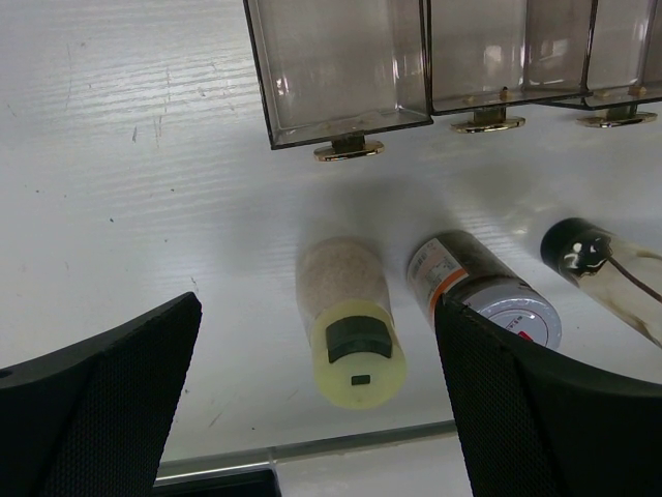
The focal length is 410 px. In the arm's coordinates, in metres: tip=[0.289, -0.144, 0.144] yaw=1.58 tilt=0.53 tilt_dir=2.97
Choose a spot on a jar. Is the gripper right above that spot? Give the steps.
Jar: pixel (359, 367)
Spot straight below the gripper: (301, 207)
Offset right in the image ≈ 0.023 m
Offset up in the image ≈ -0.053 m
Image right, in the arm's axes = (cos(yaw), sin(yaw)) = (cos(1.58), sin(1.58)) = (-0.009, 1.000)
Image up, in the arm's axes = (-sin(yaw), cos(yaw)) = (-1.000, -0.009)
Move = offset right · image right + offset up · image up = 0.023 · (-0.009, 1.000) + (-0.053) · (-1.000, -0.009) = (0.053, 0.023) m
Target = tip + move = (0.289, -0.144) + (0.053, 0.023) = (0.342, -0.121) m
Length of the move = √(0.053² + 0.023²) = 0.058 m
Lined up (within 0.02 m)? 0.058 ≥ 0.02, so no
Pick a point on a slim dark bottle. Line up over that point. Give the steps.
Slim dark bottle: pixel (614, 269)
Spot straight below the gripper: (301, 207)
Offset right in the image ≈ 0.184 m
Offset up in the image ≈ -0.025 m
Image right, in the arm's axes = (cos(yaw), sin(yaw)) = (cos(1.58), sin(1.58)) = (-0.009, 1.000)
Image up, in the arm's axes = (-sin(yaw), cos(yaw)) = (-1.000, -0.009)
Move = offset right · image right + offset up · image up = 0.184 · (-0.009, 1.000) + (-0.025) · (-1.000, -0.009) = (0.023, 0.184) m
Target = tip + move = (0.289, -0.144) + (0.023, 0.184) = (0.312, 0.040) m
Length of the move = √(0.023² + 0.184²) = 0.185 m
Lined up already (within 0.02 m)? 0.185 ≥ 0.02, so no
